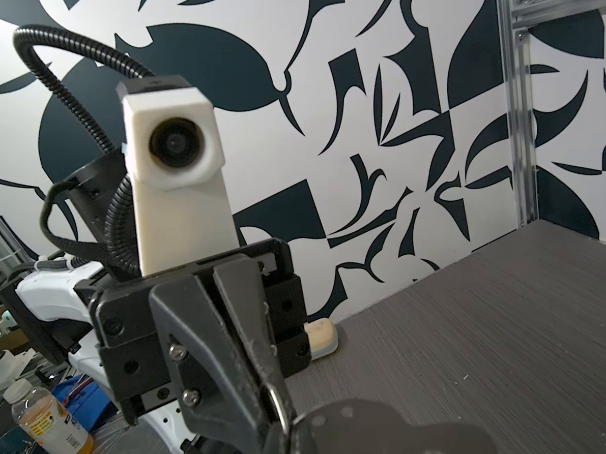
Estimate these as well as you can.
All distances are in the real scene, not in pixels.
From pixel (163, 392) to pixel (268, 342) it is 0.08 metres.
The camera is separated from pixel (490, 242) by 0.87 metres.
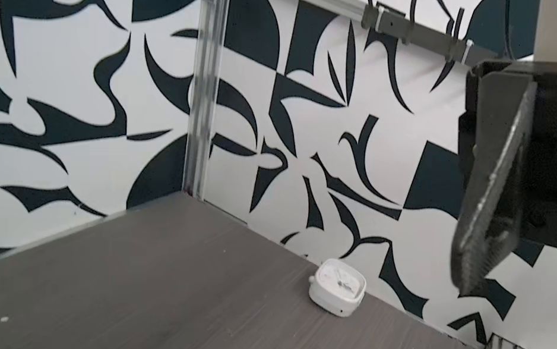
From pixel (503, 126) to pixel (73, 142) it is 0.75 metres.
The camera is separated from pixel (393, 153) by 0.73 metres.
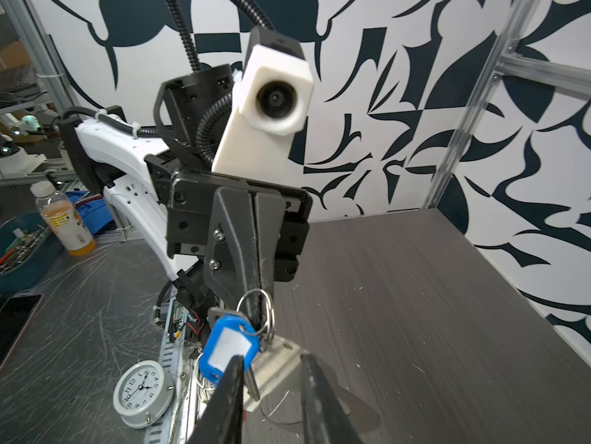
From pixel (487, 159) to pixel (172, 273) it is 0.85 metres.
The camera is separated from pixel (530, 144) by 0.64 metres.
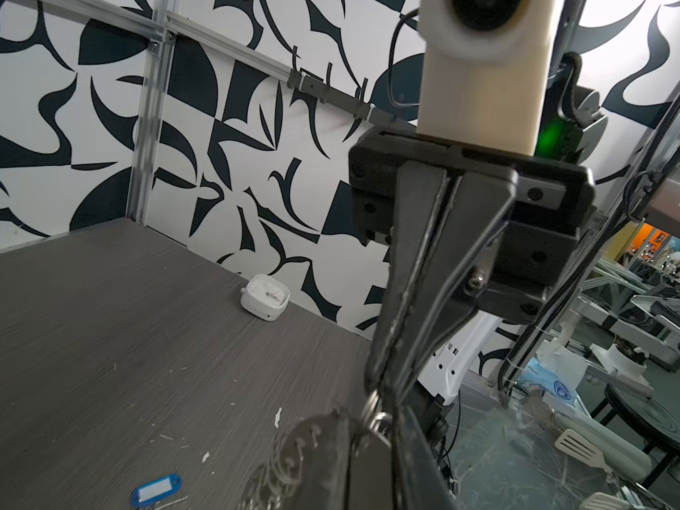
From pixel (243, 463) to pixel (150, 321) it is 0.29 metres.
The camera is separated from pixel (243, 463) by 0.45 metres.
